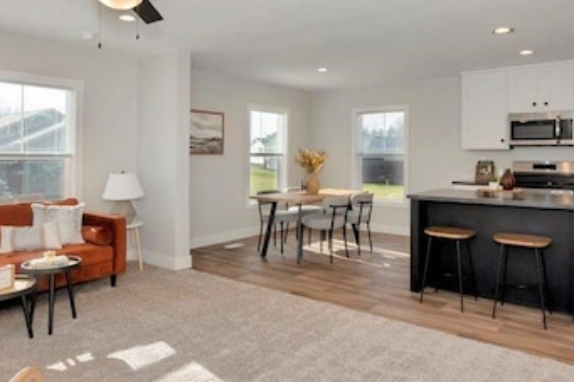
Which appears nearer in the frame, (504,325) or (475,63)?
(504,325)

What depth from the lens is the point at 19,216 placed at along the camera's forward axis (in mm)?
4541

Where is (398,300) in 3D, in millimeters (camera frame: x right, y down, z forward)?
(1015, 971, 4176)

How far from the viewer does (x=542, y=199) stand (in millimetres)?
3806

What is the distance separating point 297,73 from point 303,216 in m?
2.18

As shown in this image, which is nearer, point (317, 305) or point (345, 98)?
point (317, 305)

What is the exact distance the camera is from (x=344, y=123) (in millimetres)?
8067

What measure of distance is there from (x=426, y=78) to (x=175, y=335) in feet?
17.6

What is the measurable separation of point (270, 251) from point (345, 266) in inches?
50.3

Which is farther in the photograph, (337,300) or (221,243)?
(221,243)

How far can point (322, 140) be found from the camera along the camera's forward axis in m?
8.39

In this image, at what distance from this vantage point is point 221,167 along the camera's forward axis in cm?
693

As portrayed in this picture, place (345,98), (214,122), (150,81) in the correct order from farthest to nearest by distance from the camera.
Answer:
(345,98) → (214,122) → (150,81)

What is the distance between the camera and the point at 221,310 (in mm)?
3935

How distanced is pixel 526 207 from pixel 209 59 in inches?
158

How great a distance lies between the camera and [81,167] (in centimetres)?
523

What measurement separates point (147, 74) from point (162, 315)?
306 cm

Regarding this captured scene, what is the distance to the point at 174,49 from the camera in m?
5.15

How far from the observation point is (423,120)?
7.12m

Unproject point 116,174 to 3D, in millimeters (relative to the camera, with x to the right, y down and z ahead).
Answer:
(-1955, -220, 5325)

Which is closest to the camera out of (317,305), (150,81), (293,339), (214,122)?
(293,339)

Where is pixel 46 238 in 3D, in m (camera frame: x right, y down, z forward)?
(-2.24, 0.42, 4.38)

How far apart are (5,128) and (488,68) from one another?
584 centimetres
